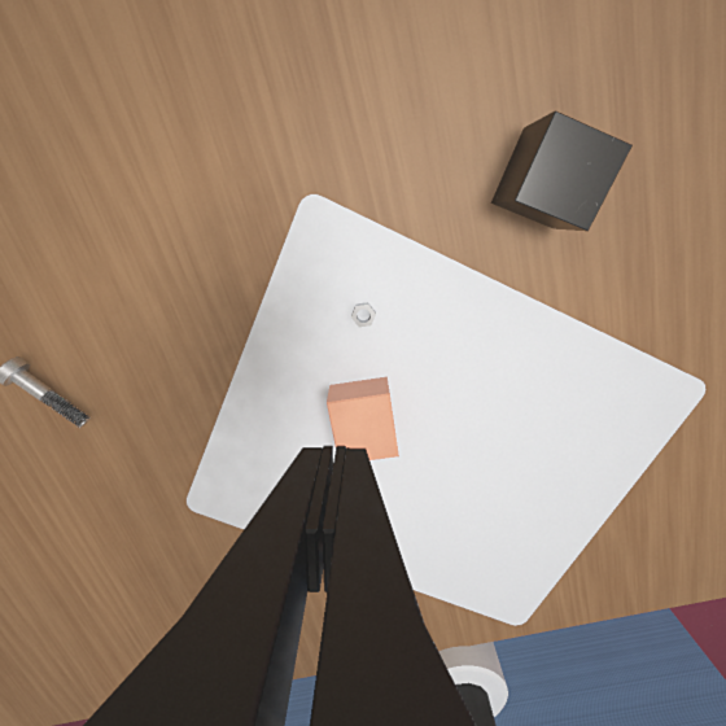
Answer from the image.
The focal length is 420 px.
**Question:** Find the real distance, not the image one, between the nut located at x=363, y=322 and the block located at x=363, y=416. Measure in m.
**Answer:** 0.07 m

**Question:** Is the separation between the bolt located at x=40, y=390 and the camera under 0.62 m? Return a boolean.
**Answer:** true

**Question:** does the nut located at x=363, y=322 sit closer to the lens than the spot at x=516, y=676 does
Return a boolean.
**Answer:** true

**Question:** how far away is the spot at x=93, y=374 from the camera in this shot
Measure in m.
**Answer:** 0.34 m

**Question:** what's the real distance the bolt located at x=40, y=390 to the spot at x=81, y=280
Measure in m.
**Answer:** 0.09 m

**Question:** Depth to the block located at x=363, y=416, please. Measure in m.
**Answer:** 0.31 m

**Question:** Could you figure out which of the spot at x=81, y=280 and the spot at x=132, y=586 is farther away?
**Answer:** the spot at x=132, y=586

**Question:** I need to know if the spot at x=147, y=324 is closer than 0.2 m to the camera. Return a boolean.
**Answer:** false

